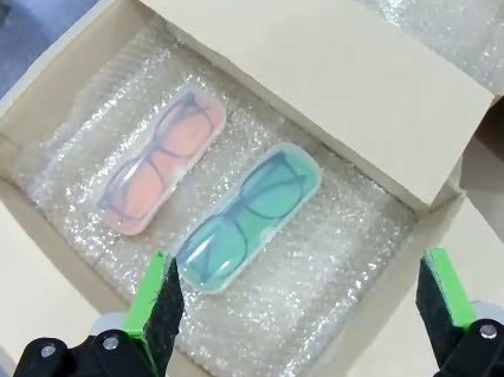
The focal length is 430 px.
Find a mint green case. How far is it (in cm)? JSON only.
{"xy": [247, 215], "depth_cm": 38.1}
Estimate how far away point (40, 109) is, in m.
0.396
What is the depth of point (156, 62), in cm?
47.1
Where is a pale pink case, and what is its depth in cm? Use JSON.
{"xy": [162, 161], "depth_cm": 43.2}
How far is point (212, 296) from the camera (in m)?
0.386
